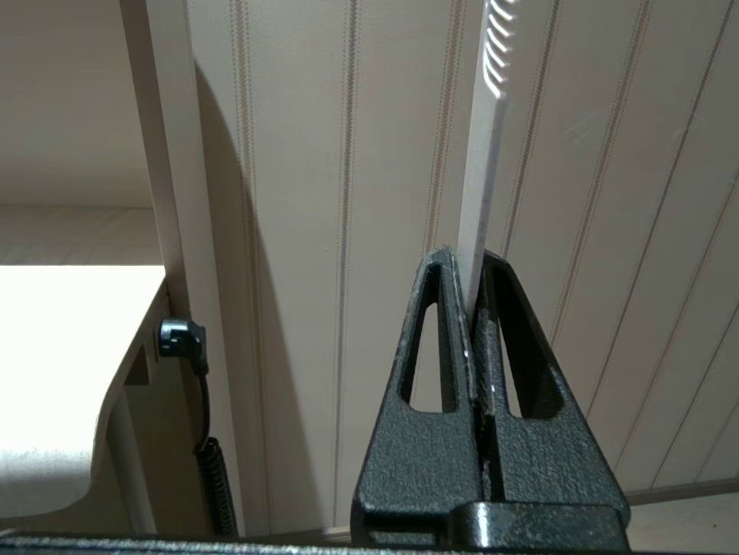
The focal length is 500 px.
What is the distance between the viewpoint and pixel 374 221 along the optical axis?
26.08 inches

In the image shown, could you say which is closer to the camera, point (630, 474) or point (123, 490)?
point (123, 490)

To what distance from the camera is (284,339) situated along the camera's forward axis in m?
0.747

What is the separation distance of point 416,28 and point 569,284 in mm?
425

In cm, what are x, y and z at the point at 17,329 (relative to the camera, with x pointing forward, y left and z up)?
(39.6, 26.1, -3.9)

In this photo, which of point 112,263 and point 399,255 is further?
point 399,255

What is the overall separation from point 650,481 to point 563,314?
550 millimetres

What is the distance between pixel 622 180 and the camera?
65.3cm

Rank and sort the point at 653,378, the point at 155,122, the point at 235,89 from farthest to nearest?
the point at 653,378, the point at 235,89, the point at 155,122

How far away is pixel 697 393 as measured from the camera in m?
0.882

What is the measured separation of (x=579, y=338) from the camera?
0.787 meters

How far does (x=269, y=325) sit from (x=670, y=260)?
24.39 inches

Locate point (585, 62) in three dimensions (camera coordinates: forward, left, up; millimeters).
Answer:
(574, -262, 260)

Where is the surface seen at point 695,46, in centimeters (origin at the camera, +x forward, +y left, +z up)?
(57.3, -40.5, 28.7)

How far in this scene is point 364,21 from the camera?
54.5 cm

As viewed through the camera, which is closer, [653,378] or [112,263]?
[112,263]

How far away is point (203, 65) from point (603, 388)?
79.3cm

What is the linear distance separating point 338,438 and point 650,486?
27.88 inches

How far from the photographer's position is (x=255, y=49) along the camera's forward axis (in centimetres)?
55.2

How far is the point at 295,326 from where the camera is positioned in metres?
0.738

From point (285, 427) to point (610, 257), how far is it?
1.918 ft

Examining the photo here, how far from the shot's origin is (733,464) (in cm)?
101.3

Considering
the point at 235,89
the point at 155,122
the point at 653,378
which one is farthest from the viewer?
the point at 653,378
